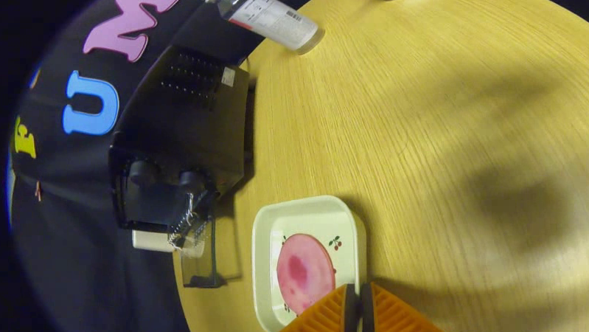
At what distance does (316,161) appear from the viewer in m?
0.24

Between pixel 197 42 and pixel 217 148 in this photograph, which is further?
pixel 197 42

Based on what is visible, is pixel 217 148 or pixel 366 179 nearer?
pixel 366 179

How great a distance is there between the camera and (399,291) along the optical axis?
135 millimetres

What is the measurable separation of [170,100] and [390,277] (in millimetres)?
330

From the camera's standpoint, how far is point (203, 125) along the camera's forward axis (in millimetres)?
297

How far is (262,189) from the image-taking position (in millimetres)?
310

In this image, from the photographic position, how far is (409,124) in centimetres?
16.1

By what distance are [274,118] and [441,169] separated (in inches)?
9.62

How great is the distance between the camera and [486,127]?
0.371 ft

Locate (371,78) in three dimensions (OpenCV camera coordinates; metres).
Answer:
(0.066, -0.096, 0.205)

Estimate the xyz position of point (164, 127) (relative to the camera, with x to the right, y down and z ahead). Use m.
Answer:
(-0.158, -0.056, 0.257)

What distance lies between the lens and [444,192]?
12.8 cm

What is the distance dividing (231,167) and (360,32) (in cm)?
24.5

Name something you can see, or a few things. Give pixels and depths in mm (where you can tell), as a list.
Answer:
- wooden table [468, 138]: 122 mm
- black toaster oven [184, 138]: 270 mm
- white square plate [350, 241]
- door [203, 252]
- plastic bottle [269, 18]: 259 mm

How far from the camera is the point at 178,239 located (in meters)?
0.43

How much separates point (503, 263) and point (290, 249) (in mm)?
171

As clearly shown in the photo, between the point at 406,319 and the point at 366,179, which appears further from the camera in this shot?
the point at 366,179
